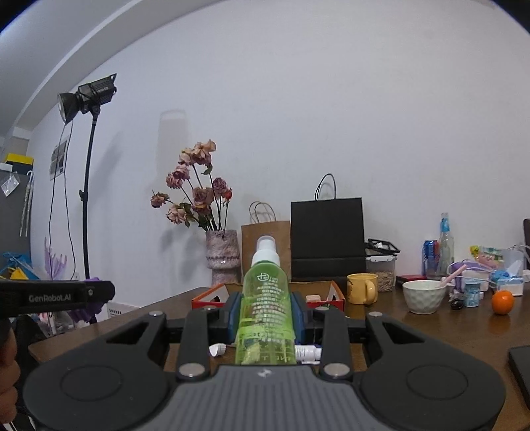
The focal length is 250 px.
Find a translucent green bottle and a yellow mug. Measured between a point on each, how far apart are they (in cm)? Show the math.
Translucent green bottle: pixel (265, 333), depth ≈ 11.0 cm
Yellow mug: pixel (361, 284), depth ≈ 65.2 cm
Difference in the image plane ≈ 28.2 cm
Depth difference = 65.2 − 11.0 = 54.2 cm
Total distance = √(difference in the image plane² + depth difference²) = √(28.2² + 54.2²) = 61.1 cm
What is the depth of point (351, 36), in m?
0.850
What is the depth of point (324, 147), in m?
0.916
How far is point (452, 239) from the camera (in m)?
0.725
